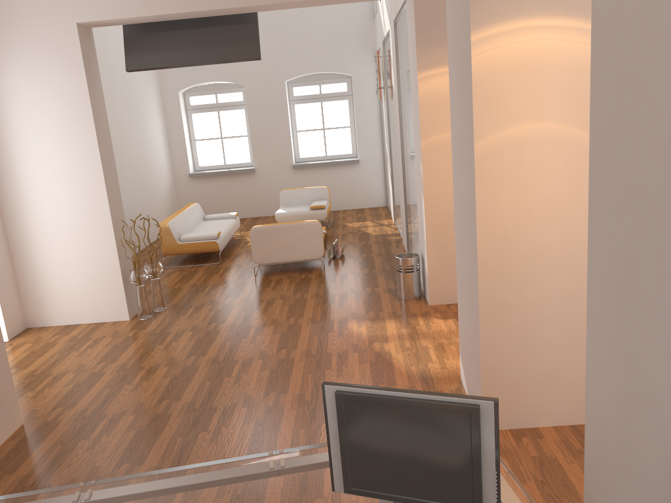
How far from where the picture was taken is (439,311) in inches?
222

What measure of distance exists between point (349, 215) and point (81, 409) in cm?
744

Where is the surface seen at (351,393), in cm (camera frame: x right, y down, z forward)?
(5, 42, 172)

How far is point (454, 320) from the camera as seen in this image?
5372mm

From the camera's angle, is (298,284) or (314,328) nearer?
(314,328)

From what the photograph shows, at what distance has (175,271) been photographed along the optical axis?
8.08 m

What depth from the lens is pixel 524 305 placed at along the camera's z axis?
3.35 meters

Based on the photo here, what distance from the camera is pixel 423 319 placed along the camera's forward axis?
5455 mm

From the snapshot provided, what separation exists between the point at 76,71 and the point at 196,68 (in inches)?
235

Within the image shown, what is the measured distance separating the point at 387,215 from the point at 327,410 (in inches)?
361

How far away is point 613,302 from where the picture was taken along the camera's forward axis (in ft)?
5.12

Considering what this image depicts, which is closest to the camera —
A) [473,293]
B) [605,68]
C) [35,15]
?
[605,68]

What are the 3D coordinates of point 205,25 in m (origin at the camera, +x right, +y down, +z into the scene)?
(-1.32, -2.30, 5.91)

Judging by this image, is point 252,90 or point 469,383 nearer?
point 469,383

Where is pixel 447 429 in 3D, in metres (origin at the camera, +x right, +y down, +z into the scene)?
(0.32, 0.50, 1.64)

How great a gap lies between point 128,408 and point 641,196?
3852 millimetres

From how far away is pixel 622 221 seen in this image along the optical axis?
147cm

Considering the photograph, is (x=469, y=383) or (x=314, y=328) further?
(x=314, y=328)

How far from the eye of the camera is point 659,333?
4.36 ft

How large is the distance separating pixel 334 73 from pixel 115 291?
7140 millimetres

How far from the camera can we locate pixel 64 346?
18.4 ft

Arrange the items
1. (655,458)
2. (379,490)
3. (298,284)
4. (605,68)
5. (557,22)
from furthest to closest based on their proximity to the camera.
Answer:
(298,284)
(557,22)
(379,490)
(605,68)
(655,458)

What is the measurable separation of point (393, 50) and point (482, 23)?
4.77 metres
